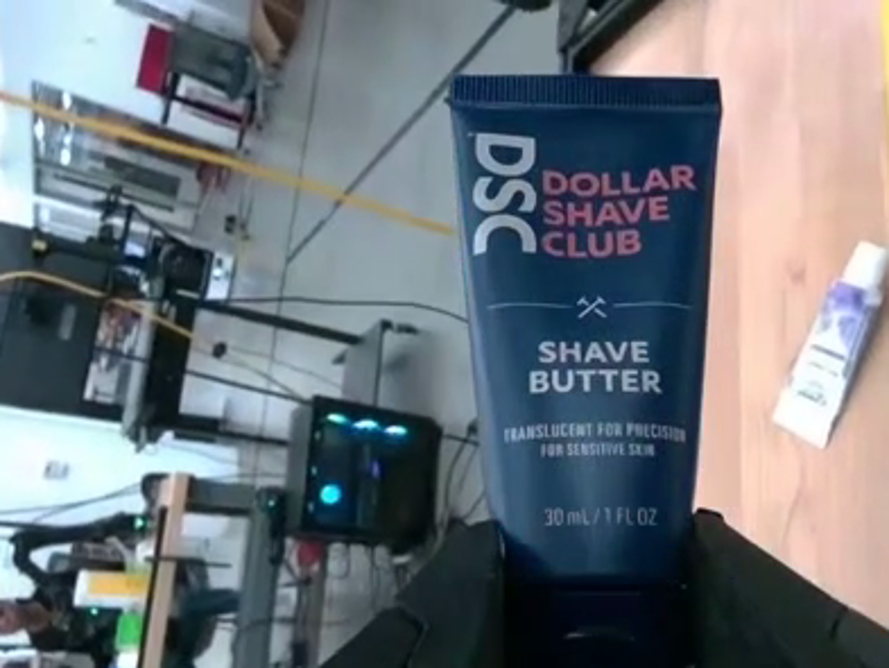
Which one is closer up, the dark blue tube at column 584, row 338 or the purple label at column 829, row 345? Answer: Should be the dark blue tube.
How wide does the purple label at column 829, row 345 measure? Answer: 0.027 m wide.
dist the dark blue tube at column 584, row 338 to the purple label at column 829, row 345? Answer: roughly 0.295 m
Give an estimate of the overall length of the purple label at column 829, row 345. Answer: 0.101 m.
